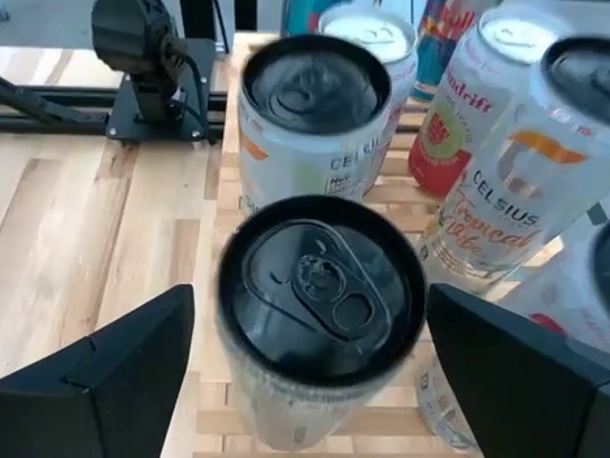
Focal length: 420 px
measured fingertip distance to the white can lettered CELSIUS at column 526, row 186 (m): 0.127
left-right and up-down from the gripper axis to the dark lid at column 318, row 109 (m): 0.005 right, 0.043 up
end effector to the dark lid at column 318, row 109 axial (m): 0.053
the canned beverage at column 318, row 309 distance (gripper tips) (m): 0.004
